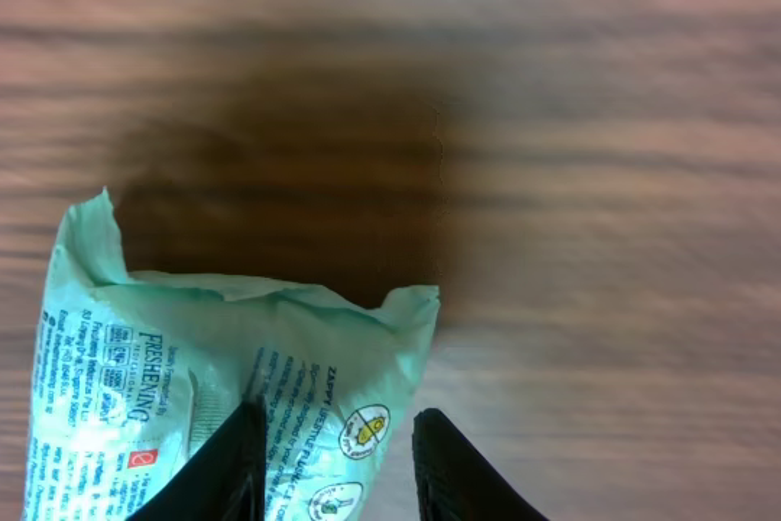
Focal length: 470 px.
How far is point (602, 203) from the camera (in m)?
0.097
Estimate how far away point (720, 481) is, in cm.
12.0
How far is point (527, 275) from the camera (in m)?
0.103
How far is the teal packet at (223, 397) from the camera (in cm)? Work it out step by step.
Real size ≈ 7.0 cm
Endpoints: (34, 347), (388, 442)
Size in pixels = √((388 - 34)² + (442 - 347)²) = 367 px
Depth = focal length · real size / size in pixels = 470 · 7.0 / 367 = 9.0 cm
